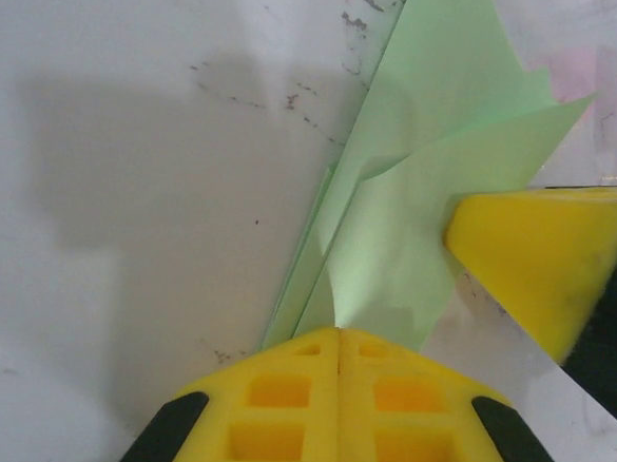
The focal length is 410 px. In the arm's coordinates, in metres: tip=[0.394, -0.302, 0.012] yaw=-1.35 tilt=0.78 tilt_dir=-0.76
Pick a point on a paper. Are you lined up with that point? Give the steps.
Paper: at (421, 172)
Going straight down, the gripper lands at: (336, 350)
Error right in the picture: about 0.026 m
Error up in the picture: about 0.041 m
Picture right, in the arm's axes = (cos(yaw), sin(yaw)) = (cos(-1.35), sin(-1.35)) = (0.219, -0.976)
Picture up, in the arm's axes = (-sin(yaw), cos(yaw)) = (0.976, 0.219)
Move = error right * picture right + error up * picture up = 0.026 * (0.219, -0.976) + 0.041 * (0.976, 0.219) = (0.046, -0.016) m
Target = tip + move = (0.394, -0.302) + (0.046, -0.016) = (0.440, -0.318) m
Length of the move = sqrt(0.046^2 + (-0.016)^2) = 0.049 m
Lined up (within 0.02 m)? 0.049 >= 0.02, so no
